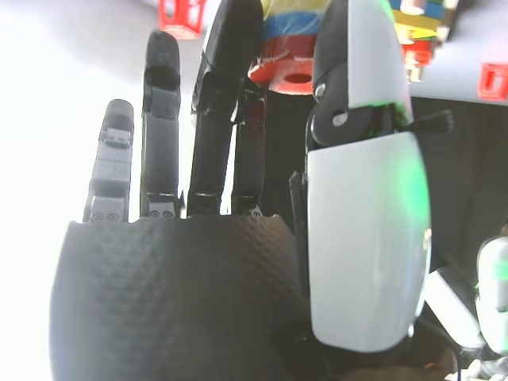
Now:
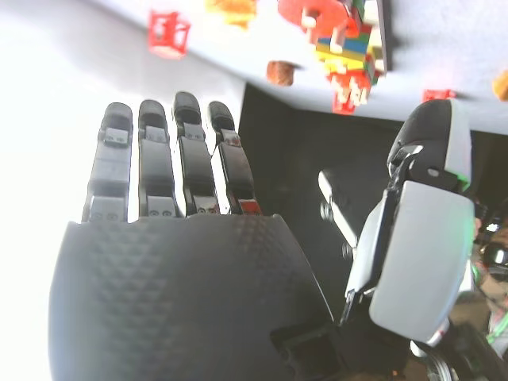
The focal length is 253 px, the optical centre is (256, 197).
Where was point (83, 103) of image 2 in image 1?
[92, 98]
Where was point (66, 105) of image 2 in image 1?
[73, 101]
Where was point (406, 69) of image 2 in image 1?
[470, 37]
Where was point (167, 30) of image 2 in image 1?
[179, 6]
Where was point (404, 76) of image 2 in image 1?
[466, 47]
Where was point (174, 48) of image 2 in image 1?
[188, 28]
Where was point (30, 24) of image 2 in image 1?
[25, 10]
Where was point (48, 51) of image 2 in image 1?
[49, 42]
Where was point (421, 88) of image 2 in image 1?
[482, 61]
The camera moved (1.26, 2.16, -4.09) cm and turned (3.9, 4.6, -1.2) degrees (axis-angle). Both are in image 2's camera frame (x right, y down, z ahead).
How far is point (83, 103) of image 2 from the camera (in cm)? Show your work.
In image 1: (92, 98)
Lens distortion: too large to triangulate
Estimated depth: about 32.5 cm
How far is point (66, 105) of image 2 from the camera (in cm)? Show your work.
In image 1: (73, 101)
Lens distortion: too large to triangulate
Estimated depth: about 31.2 cm
